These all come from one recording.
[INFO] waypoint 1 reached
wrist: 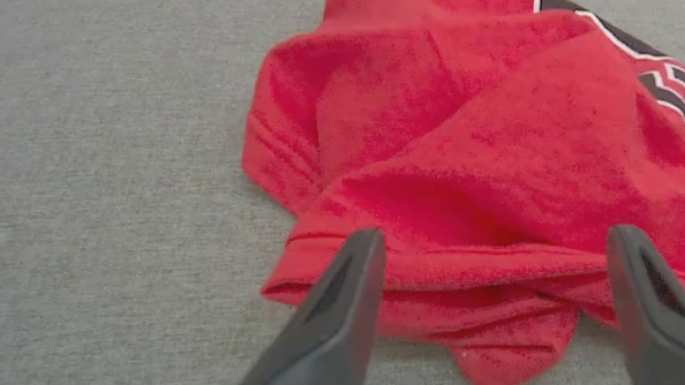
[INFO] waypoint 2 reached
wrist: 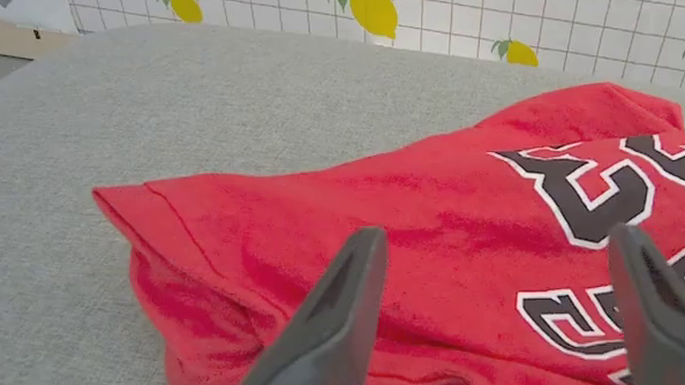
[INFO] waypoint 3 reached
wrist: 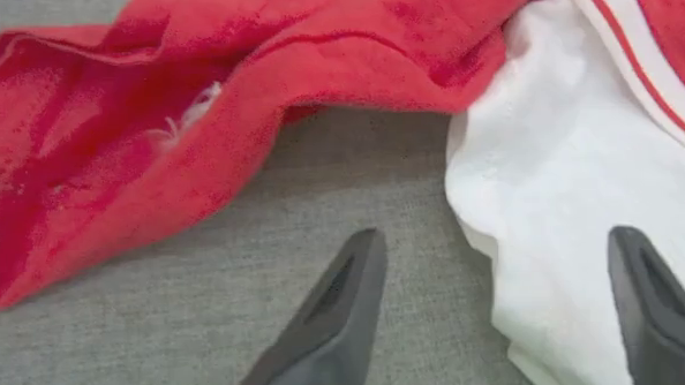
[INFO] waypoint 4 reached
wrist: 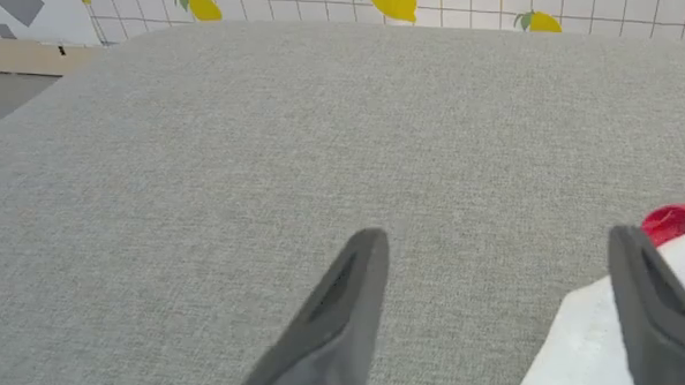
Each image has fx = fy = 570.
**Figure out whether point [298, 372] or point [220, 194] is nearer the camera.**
point [298, 372]

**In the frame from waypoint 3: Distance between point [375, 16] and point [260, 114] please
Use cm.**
3.6 centimeters

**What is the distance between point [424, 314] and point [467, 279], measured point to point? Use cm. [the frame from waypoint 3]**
1.5 centimeters

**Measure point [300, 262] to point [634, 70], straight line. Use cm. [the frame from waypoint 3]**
11.4 centimeters

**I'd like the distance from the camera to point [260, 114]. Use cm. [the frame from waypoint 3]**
13.0 centimeters

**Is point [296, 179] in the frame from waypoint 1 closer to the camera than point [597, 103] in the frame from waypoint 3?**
no

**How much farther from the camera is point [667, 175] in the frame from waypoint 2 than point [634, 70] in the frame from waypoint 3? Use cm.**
4.6 centimeters

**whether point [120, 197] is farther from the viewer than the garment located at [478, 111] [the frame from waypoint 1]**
yes

